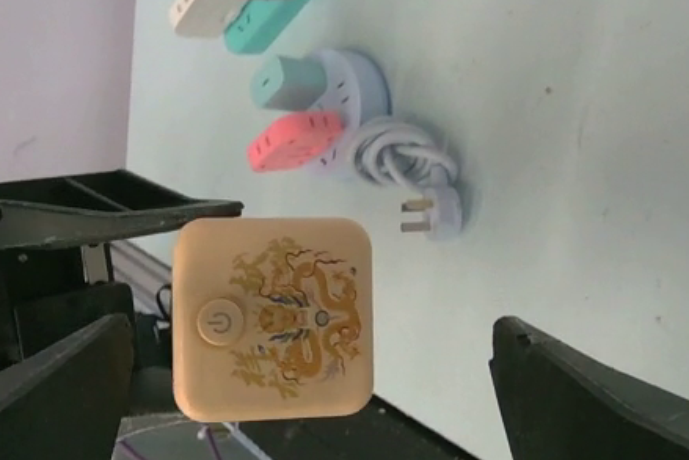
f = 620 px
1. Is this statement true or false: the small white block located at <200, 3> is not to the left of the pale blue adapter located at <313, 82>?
False
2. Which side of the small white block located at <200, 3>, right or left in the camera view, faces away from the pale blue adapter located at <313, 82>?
Left
